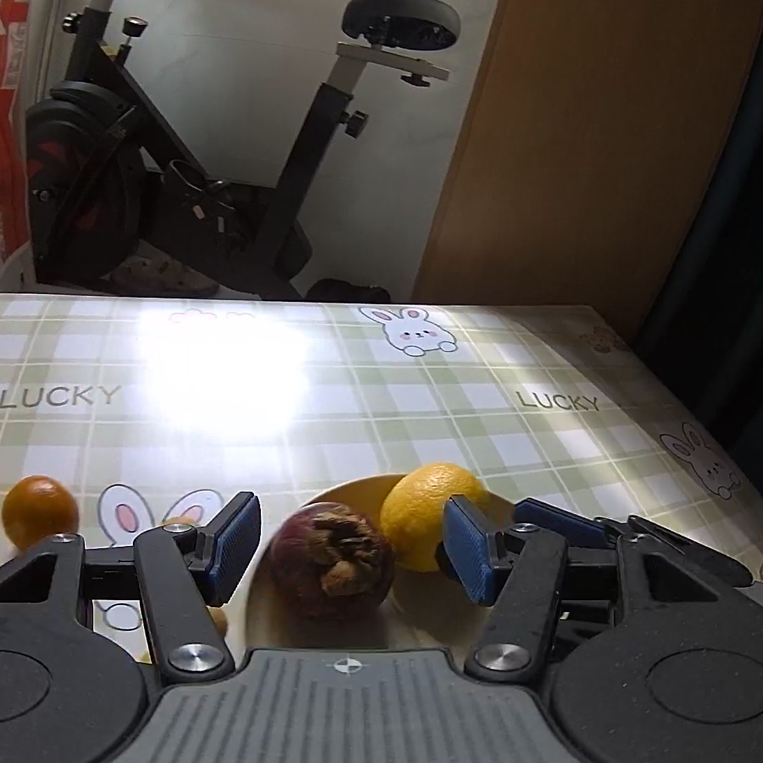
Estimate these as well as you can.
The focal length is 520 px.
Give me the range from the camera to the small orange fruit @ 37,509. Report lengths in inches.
8.6 inches

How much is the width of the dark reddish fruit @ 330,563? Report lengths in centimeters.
5.9 centimeters

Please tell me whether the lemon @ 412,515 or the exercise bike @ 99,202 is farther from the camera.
the exercise bike

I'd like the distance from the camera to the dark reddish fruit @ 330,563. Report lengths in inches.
8.5 inches

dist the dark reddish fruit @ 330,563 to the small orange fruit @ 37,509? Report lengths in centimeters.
14.7 centimeters

